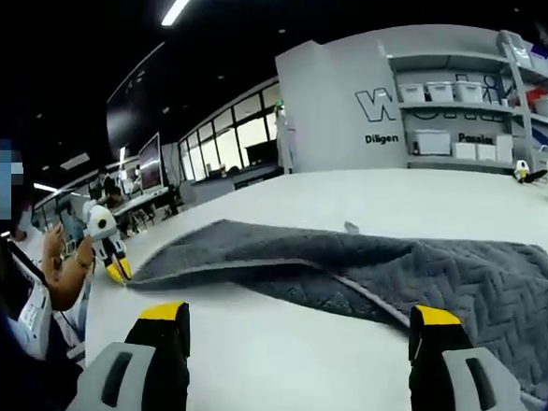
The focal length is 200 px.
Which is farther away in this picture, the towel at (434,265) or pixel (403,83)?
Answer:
pixel (403,83)
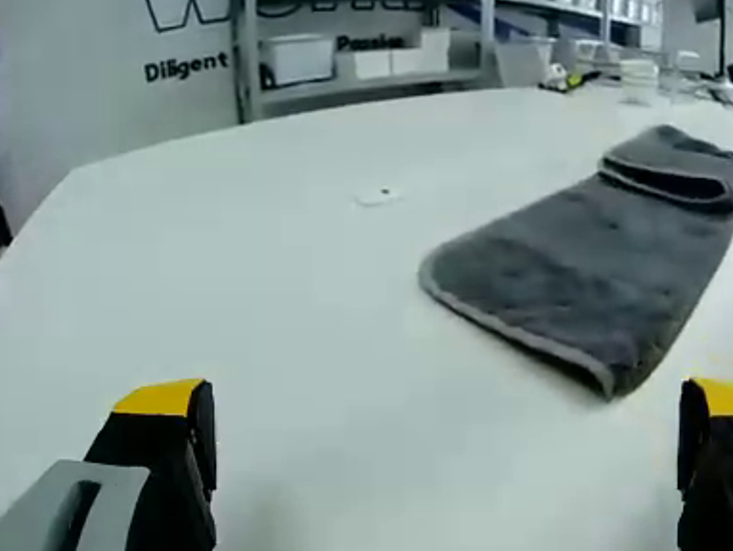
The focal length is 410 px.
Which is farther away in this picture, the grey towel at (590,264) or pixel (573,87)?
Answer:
pixel (573,87)
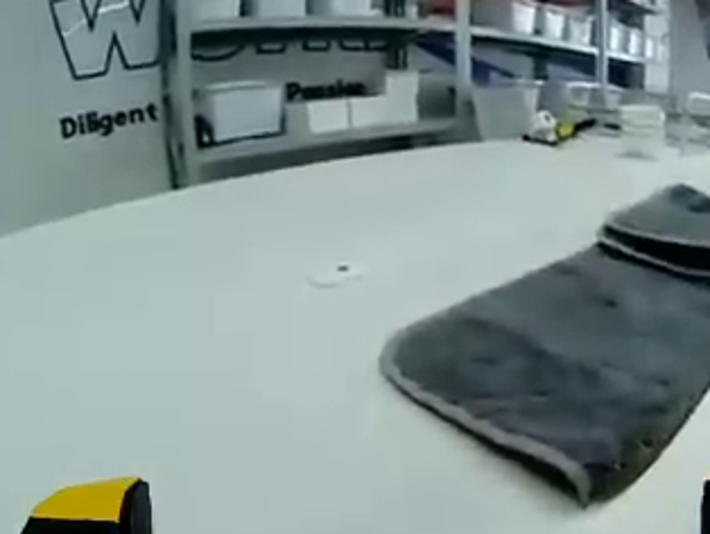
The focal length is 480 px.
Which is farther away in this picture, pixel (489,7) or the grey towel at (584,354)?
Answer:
pixel (489,7)
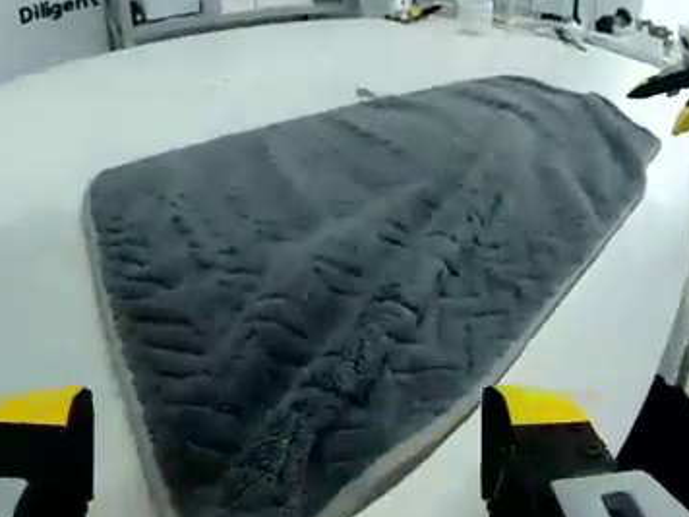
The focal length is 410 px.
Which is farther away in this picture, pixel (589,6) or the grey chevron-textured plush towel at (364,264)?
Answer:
pixel (589,6)
